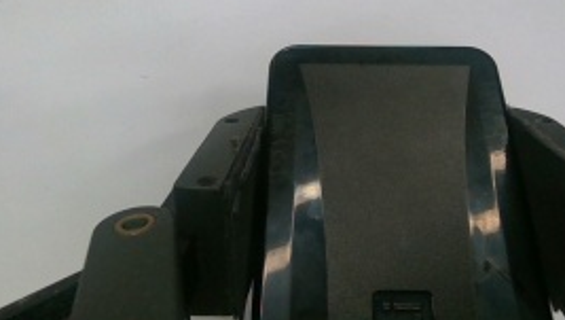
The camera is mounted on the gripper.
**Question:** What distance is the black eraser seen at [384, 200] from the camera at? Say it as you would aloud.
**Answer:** eight centimetres

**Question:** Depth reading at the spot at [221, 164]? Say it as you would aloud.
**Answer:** eight centimetres

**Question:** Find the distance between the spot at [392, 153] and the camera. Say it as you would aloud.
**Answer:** nine centimetres

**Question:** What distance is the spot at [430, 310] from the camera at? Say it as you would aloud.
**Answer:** seven centimetres

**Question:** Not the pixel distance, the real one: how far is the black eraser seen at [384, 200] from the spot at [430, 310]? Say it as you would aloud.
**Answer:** two centimetres

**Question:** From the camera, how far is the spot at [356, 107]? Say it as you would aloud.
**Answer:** nine centimetres

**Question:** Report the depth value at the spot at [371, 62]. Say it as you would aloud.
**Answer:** ten centimetres

